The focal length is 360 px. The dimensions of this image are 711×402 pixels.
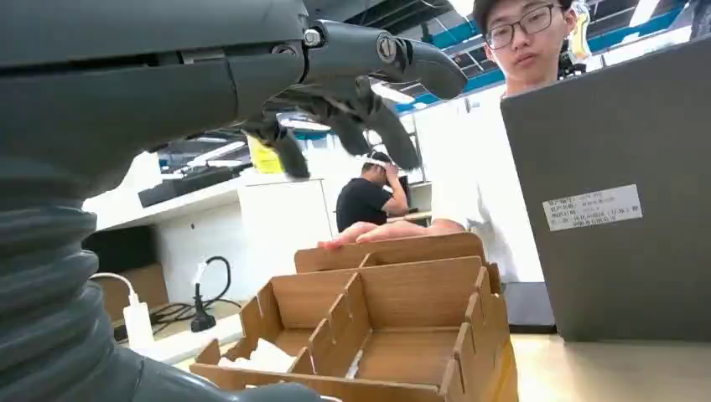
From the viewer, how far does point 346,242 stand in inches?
12.83

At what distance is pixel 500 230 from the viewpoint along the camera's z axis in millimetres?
539

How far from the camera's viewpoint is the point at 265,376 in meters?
0.218

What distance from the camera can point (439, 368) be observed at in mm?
231

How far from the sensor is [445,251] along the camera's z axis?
0.891ft

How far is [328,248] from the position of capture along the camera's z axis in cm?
32.8

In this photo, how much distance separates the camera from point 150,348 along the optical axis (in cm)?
48.1

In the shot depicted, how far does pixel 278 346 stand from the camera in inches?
12.45

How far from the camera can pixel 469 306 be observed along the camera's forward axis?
0.207 m
